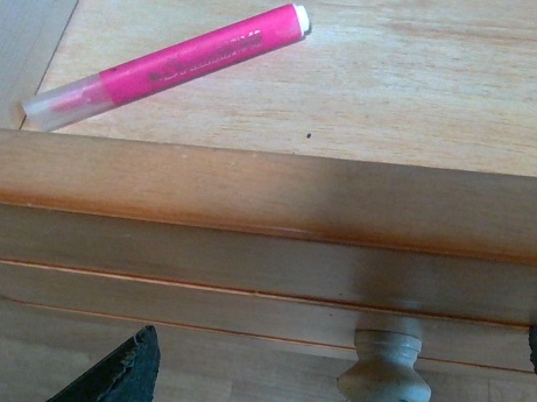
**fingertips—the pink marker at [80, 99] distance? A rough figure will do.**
Something like 6 inches.

